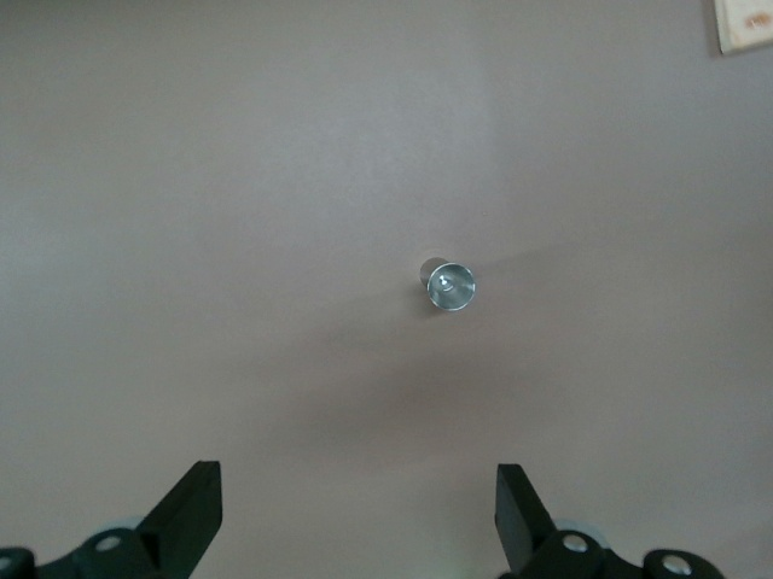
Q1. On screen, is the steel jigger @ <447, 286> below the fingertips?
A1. No.

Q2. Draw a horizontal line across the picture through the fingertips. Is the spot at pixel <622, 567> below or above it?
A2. Below.

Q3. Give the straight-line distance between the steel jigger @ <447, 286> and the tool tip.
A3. 360 mm.

